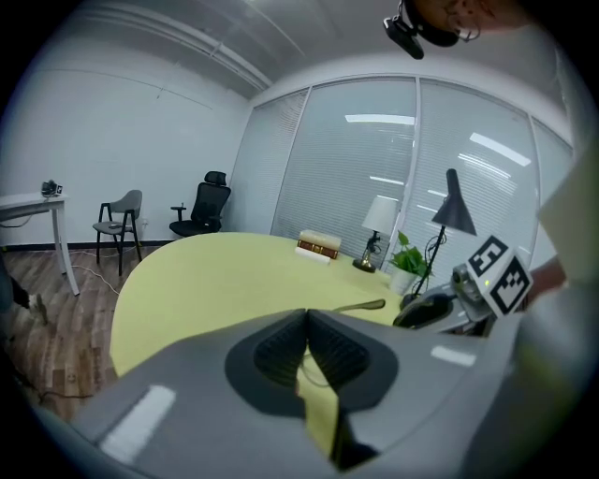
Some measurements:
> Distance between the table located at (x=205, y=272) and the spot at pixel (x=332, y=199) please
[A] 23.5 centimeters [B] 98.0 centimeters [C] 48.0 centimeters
[B]
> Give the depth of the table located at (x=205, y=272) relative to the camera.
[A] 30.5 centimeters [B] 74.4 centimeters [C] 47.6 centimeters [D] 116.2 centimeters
[A]
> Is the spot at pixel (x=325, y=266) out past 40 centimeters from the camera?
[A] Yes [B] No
[A]
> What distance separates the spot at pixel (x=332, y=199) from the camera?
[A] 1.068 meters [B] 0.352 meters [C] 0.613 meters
[A]
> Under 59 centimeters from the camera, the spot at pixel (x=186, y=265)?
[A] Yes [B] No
[A]
